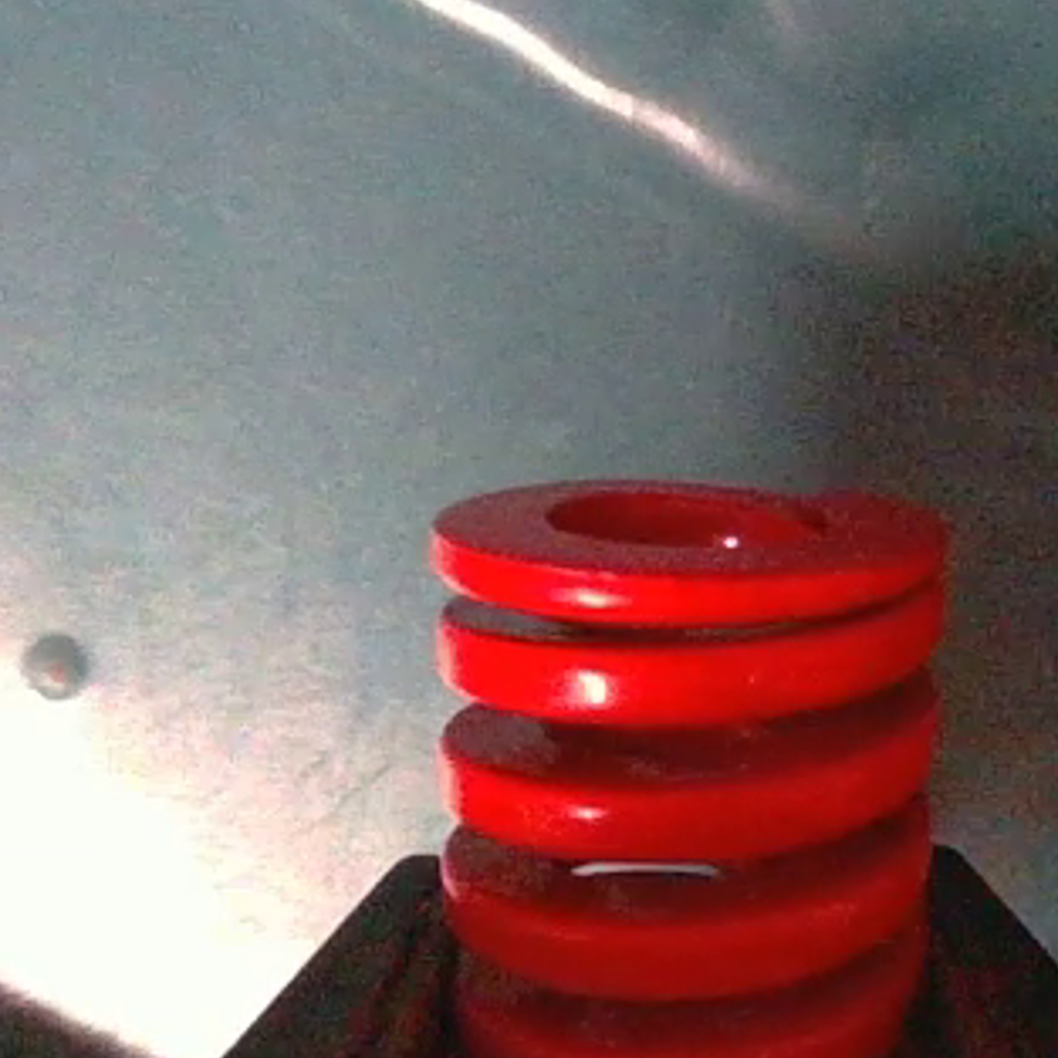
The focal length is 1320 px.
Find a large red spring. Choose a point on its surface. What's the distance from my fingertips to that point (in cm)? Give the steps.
Where the fingertips would meet: at (687, 912), depth ≈ 9.6 cm
Large red spring: at (691, 752), depth ≈ 7.4 cm
Forward = object depth − fingertip depth = 7.4 − 9.6 = -2.2 cm
Right of the fingertips ≈ 0.0 cm
Down from the fingertips ≈ -1.7 cm
Straight-line distance = √(forward² + right² + down²) = √((-2.2)² + 0.0² + (-1.7)²) = 2.8 cm
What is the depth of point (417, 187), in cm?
10.8
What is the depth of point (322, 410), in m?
0.110
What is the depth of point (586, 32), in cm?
10.2
